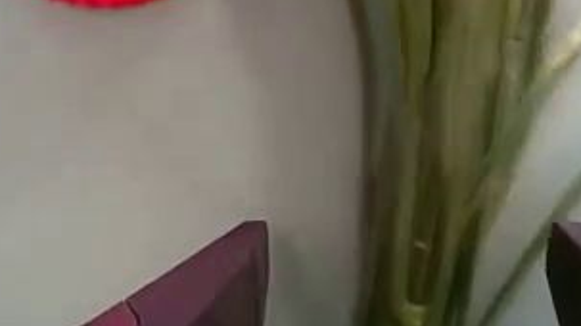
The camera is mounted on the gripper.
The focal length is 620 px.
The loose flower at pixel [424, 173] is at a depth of 113 mm.
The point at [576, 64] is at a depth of 128 mm.
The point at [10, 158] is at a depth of 130 mm.
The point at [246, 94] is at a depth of 131 mm.
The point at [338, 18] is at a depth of 135 mm.
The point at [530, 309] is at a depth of 114 mm.
